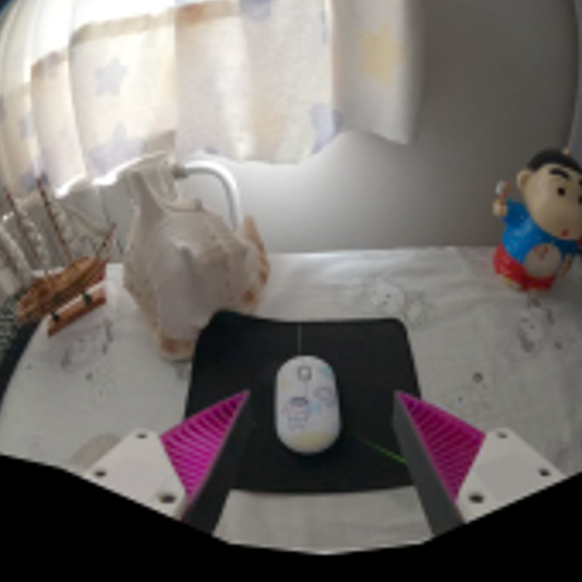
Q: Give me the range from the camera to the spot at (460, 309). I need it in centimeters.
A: 35.2 cm
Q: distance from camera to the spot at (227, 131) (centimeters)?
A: 46.1 cm
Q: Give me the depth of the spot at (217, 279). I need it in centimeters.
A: 32.1 cm
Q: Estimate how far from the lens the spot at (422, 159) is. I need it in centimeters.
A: 56.8 cm
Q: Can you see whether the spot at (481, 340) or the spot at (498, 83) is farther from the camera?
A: The spot at (498, 83)
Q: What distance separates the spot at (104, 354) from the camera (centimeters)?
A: 33.9 cm
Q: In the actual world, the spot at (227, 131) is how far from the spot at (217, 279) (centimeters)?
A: 29.8 cm
